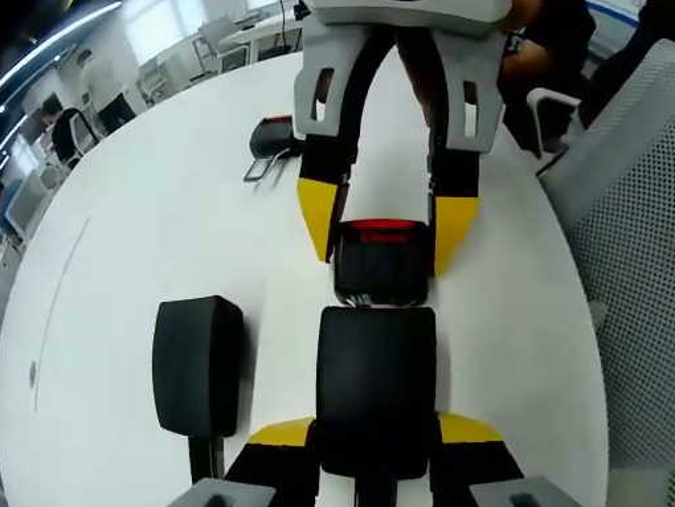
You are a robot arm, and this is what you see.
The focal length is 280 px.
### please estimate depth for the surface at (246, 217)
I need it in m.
Roughly 0.201 metres.

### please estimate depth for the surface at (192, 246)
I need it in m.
Roughly 0.198 metres.

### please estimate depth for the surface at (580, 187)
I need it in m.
Roughly 0.154 metres.

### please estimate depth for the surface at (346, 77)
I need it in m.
Roughly 0.117 metres.

